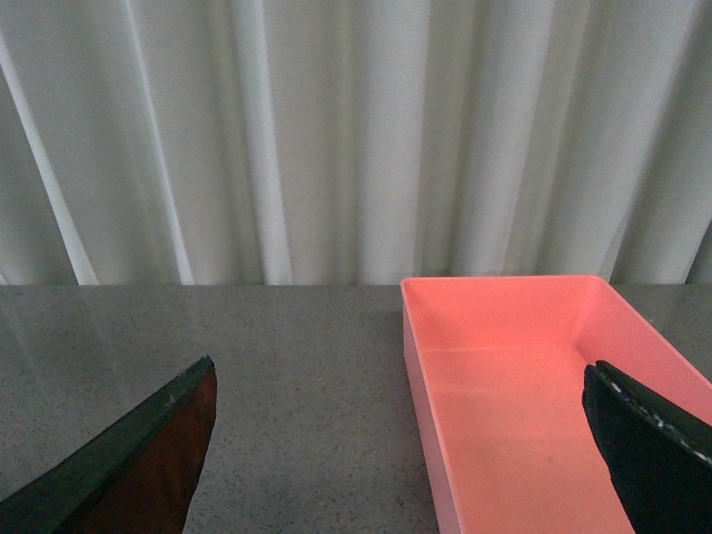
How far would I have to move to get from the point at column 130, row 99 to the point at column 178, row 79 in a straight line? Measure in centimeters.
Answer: Approximately 8.8 centimeters.
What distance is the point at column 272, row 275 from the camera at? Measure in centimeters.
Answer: About 71.7 centimeters from the camera.
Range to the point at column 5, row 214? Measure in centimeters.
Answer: It's about 66.7 centimeters away.
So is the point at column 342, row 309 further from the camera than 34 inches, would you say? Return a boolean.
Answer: false
